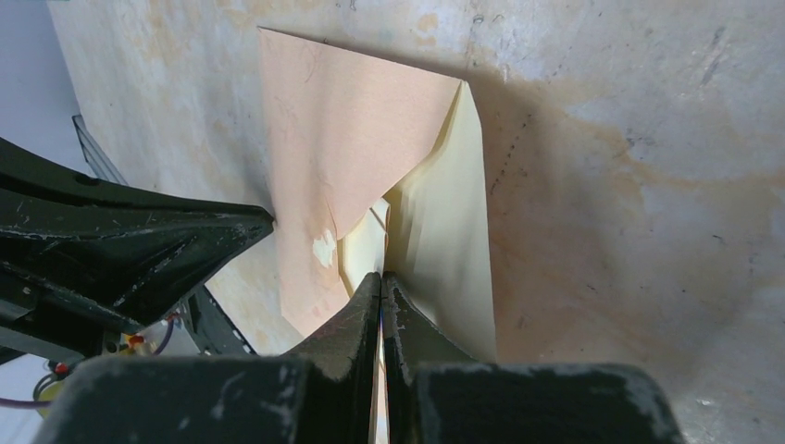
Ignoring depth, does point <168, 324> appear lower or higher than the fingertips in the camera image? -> lower
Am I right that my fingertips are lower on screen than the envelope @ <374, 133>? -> yes
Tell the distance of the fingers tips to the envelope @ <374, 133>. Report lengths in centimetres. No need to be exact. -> 5 cm
